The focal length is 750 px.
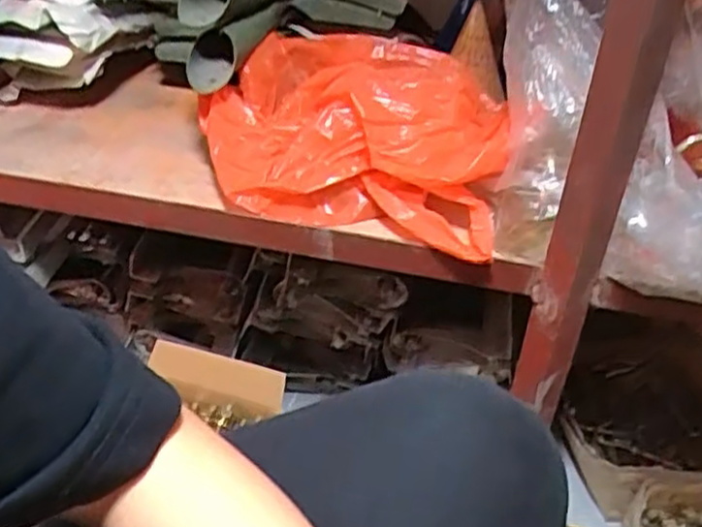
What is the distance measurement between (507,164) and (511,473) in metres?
0.290

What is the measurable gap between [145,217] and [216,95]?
4.56 inches

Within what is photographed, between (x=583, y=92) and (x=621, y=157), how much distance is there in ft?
0.153

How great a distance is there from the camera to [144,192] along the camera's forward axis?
583mm

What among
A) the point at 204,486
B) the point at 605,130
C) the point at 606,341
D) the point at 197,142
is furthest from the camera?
the point at 606,341

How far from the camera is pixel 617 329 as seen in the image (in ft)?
2.678

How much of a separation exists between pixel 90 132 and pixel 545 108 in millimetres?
400

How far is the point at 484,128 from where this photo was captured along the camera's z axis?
56.0 centimetres

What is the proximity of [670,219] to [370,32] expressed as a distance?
290mm

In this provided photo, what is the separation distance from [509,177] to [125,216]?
0.304 meters

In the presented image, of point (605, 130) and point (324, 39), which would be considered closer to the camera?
point (605, 130)

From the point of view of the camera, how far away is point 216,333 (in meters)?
0.797

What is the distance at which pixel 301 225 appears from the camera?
56.4 cm

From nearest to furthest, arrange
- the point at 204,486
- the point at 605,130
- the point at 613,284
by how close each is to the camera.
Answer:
1. the point at 204,486
2. the point at 605,130
3. the point at 613,284

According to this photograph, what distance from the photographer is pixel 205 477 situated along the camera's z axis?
27.1 centimetres

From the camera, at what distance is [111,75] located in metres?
0.683

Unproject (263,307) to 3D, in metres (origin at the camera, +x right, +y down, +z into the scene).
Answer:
(-0.089, 0.045, 0.761)

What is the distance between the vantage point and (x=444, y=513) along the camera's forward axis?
0.965ft

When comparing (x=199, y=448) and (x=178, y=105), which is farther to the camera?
(x=178, y=105)

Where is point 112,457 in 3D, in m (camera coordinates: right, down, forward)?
(-0.080, 0.065, 0.251)

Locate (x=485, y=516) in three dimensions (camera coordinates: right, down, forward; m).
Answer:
(0.053, 0.099, 0.294)

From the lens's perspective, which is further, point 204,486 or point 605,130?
point 605,130

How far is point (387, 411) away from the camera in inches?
13.08
